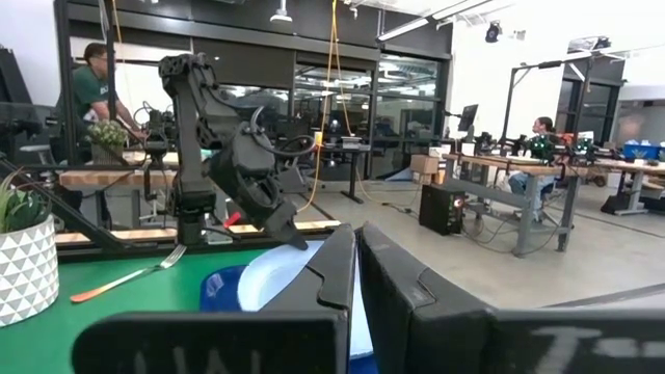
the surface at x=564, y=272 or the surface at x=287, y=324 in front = surface at x=287, y=324
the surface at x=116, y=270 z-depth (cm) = 61.8
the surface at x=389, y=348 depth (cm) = 7.2
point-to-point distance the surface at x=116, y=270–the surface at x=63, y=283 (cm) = 7.8
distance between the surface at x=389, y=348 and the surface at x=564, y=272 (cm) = 327.9
